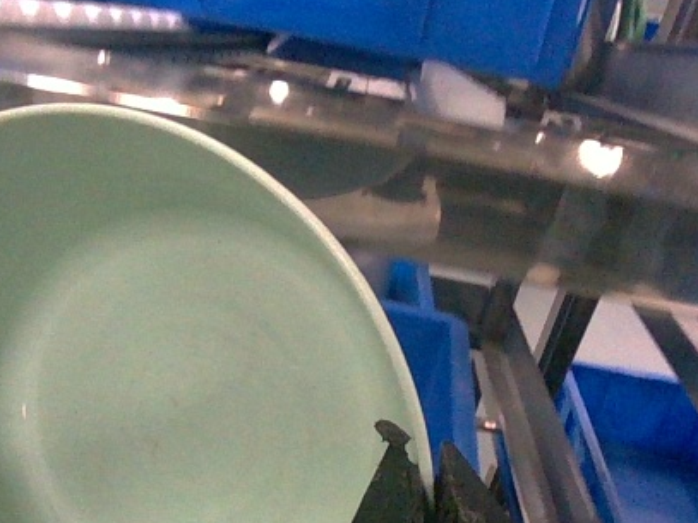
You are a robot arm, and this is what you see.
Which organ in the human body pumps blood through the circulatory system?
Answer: The heart pumps blood through the circulatory system.
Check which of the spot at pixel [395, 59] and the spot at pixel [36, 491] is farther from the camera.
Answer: the spot at pixel [395, 59]
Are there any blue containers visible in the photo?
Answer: Yes, there are.
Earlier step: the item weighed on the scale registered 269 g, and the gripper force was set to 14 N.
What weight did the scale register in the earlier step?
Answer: 269 g
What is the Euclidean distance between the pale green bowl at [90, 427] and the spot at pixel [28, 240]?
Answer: 4.4 cm
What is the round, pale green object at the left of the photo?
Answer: It appears to be a pale green dish, such as a bowl or plate.
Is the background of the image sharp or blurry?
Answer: It is somewhat blurry.
